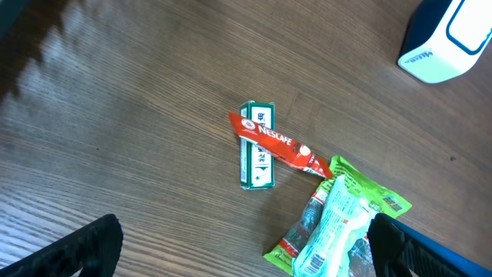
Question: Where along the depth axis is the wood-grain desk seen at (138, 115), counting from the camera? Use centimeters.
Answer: 26.2 centimeters

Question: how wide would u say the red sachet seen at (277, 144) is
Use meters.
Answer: 0.025 meters

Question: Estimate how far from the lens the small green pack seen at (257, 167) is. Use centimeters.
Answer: 27.2 centimeters

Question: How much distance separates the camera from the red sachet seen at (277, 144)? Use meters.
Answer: 0.277 meters

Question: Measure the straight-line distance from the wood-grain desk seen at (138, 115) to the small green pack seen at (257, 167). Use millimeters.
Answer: 137 millimeters

